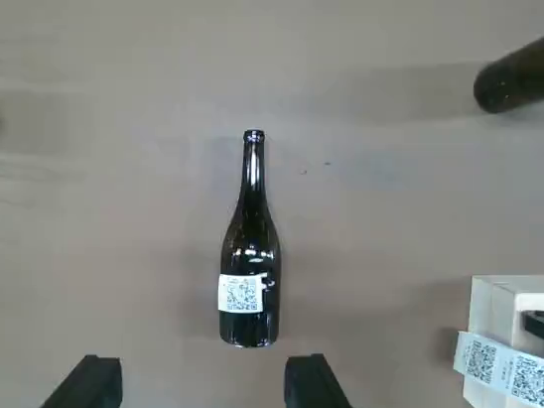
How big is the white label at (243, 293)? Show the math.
Actual size: about 6.1 cm
Endpoints: (218, 293), (262, 293)
Size in pixels = 262 - 218 = 44 px
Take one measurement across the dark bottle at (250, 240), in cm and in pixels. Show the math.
Actual size: about 29.6 cm
Endpoints: (247, 347), (254, 129)
Size in pixels = sqrt((254 - 247)^2 + (347 - 129)^2) = 218 px
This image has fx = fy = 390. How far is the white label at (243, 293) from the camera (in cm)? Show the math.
Depth = focal length * actual size / size in pixels = 390 * 6.1 / 44 = 54.1 cm
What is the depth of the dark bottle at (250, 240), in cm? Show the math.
Depth = focal length * actual size / size in pixels = 390 * 29.6 / 218 = 53.0 cm
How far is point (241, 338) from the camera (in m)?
0.519
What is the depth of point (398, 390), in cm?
60.8
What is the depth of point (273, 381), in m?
0.615
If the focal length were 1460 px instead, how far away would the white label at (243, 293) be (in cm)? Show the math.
Depth = focal length * actual size / size in pixels = 1460 * 6.1 / 44 = 202.4 cm
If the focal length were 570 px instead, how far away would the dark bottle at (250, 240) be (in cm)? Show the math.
Depth = focal length * actual size / size in pixels = 570 * 29.6 / 218 = 77.4 cm
